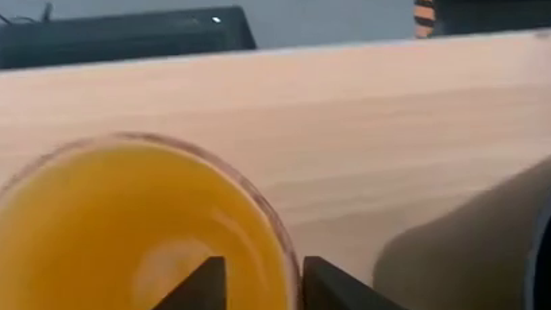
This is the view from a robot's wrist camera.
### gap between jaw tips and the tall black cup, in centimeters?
Roughly 5.4 cm.

